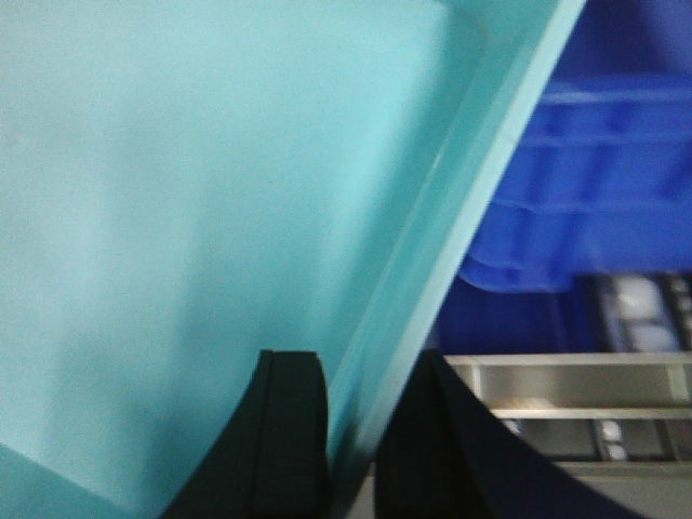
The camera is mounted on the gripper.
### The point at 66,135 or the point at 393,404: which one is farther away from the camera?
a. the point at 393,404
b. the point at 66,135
b

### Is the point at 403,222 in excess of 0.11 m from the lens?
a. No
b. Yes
b

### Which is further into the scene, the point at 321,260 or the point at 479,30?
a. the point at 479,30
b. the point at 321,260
b

